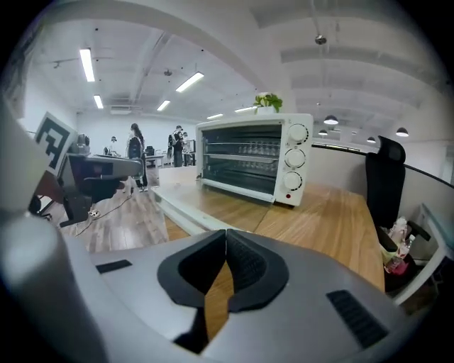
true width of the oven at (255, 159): 26.1 centimetres.
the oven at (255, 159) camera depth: 33.5 centimetres.
